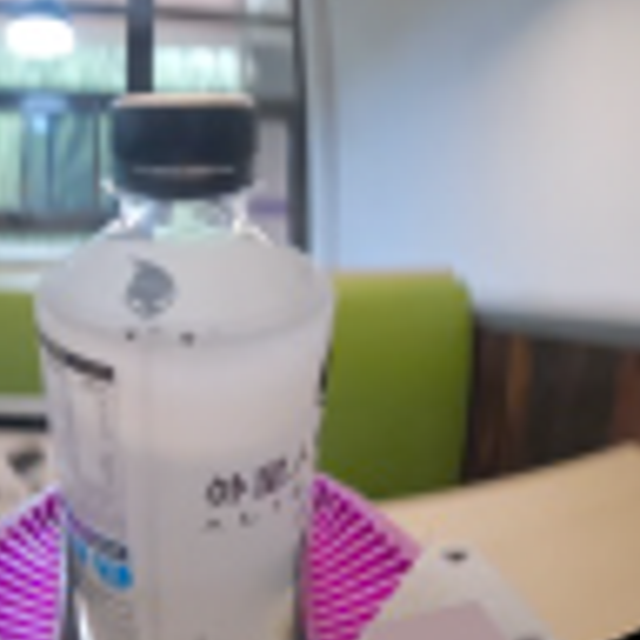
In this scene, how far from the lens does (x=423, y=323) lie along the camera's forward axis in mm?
1396

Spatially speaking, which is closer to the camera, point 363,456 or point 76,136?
point 363,456

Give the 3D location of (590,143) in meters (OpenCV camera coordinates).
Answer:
(0.709, -0.408, 1.316)

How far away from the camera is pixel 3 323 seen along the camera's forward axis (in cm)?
109.2

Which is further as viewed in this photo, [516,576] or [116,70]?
[116,70]

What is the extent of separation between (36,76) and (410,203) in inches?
81.98

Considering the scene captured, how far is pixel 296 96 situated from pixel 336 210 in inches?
31.73

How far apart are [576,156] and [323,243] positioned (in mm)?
2012

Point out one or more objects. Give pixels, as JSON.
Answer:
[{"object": "clear water bottle", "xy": [183, 436]}]

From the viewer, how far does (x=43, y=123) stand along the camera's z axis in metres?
2.715

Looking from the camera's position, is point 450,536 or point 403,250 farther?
point 403,250

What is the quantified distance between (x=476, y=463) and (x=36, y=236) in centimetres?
242.5

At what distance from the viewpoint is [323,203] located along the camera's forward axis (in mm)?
3250

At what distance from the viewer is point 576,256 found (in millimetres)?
1412

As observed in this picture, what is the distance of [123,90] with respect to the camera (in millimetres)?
2877

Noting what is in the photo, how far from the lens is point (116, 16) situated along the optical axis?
2.818 metres

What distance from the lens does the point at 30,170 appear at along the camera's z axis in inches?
106.66

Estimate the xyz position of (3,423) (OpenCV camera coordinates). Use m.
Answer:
(-0.374, 0.137, 0.626)
